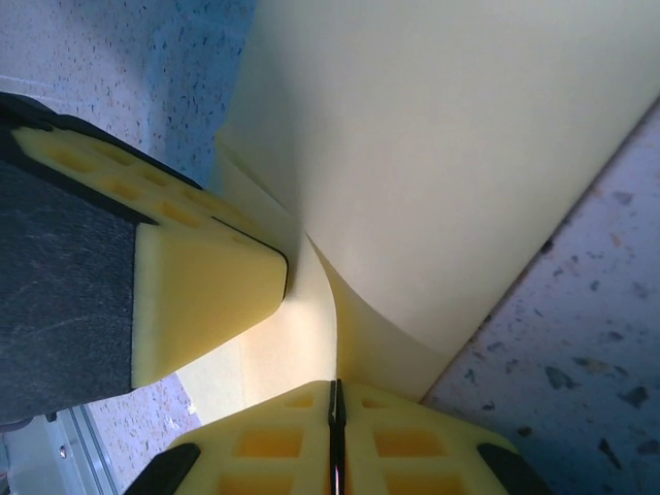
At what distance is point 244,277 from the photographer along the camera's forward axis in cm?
9.0

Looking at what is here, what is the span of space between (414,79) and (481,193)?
0.085 feet

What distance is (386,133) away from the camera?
0.083 meters

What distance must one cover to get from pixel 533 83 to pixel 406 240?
35 millimetres

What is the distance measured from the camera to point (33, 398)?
3.04 inches

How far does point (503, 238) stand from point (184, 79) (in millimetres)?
122

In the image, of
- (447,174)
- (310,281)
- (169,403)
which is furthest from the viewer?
(169,403)

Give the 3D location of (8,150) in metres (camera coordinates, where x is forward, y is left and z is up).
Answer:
(0.069, 0.056, 0.018)

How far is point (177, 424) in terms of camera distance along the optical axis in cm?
17.1

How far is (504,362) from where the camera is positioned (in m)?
0.070

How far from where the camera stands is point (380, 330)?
88 millimetres

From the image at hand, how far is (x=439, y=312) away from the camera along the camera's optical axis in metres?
0.078

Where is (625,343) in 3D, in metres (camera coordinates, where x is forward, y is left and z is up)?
(0.057, -0.042, -0.013)

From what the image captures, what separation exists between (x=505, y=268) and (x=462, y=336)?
15 mm

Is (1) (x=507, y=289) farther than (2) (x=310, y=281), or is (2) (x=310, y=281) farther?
(2) (x=310, y=281)

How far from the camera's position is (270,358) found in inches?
4.61

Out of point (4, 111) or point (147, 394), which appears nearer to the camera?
point (4, 111)
